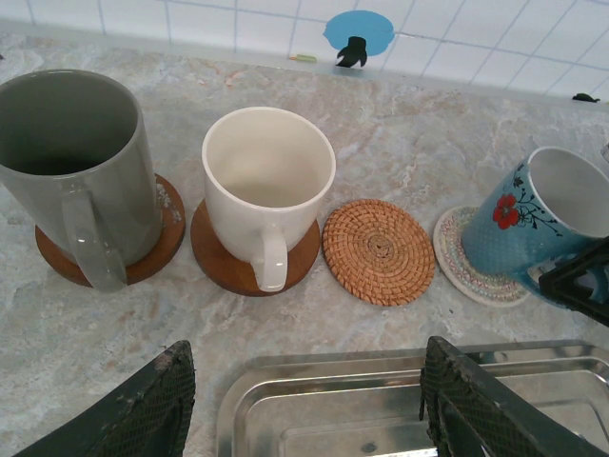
camera distance: the point at (x=208, y=122) less than the point at (x=358, y=402)? Yes or no?
Answer:
no
What distance is the pale coaster @ (x=457, y=259) from the camera at, in centimeters?
Answer:
34.6
Farther one, the blue cup @ (x=519, y=228) or the point at (x=260, y=27)?
Answer:
point at (x=260, y=27)
depth from camera for the point at (x=434, y=127)
Report lengths in centimeters.
Answer:
44.9
What is the depth value of the point at (x=227, y=18), in centimeters?
Answer:
44.3
Quick one: the point at (x=152, y=203) or the point at (x=584, y=351), which is farther out from the camera?
Answer:
point at (x=584, y=351)
The blue cup @ (x=519, y=228) is how far from the point at (x=152, y=203), in centimeters?
Answer:
26.8
